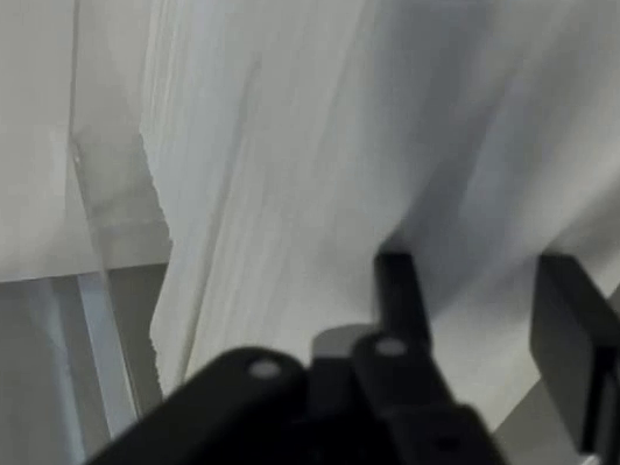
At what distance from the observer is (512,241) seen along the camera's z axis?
157 millimetres

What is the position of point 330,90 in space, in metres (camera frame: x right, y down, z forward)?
(0.003, -0.024, 0.142)

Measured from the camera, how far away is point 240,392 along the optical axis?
0.371 feet

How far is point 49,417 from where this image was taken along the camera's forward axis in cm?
39.1

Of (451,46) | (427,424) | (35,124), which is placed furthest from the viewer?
(35,124)

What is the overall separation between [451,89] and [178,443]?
0.068 metres

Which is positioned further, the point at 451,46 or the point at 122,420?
the point at 122,420

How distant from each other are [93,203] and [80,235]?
24 mm

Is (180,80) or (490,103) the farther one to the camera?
(180,80)

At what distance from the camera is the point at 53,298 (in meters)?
0.429

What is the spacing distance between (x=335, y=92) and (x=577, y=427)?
0.229ft

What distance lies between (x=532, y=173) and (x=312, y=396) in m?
0.056

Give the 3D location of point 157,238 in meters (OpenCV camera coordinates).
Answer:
(-0.076, 0.003, 0.431)

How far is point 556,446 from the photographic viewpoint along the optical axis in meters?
0.292

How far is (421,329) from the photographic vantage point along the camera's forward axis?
13.6 centimetres

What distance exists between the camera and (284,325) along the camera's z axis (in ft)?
0.596

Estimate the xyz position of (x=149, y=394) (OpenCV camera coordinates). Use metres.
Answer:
(-0.069, 0.070, 0.371)

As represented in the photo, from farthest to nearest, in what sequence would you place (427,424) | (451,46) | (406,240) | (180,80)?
1. (180,80)
2. (406,240)
3. (451,46)
4. (427,424)

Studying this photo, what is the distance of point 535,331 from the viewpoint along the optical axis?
17.4cm

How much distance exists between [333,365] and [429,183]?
0.122 ft

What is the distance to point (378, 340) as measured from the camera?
0.127m

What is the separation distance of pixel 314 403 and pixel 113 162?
28.6 centimetres

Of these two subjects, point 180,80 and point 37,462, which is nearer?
point 180,80
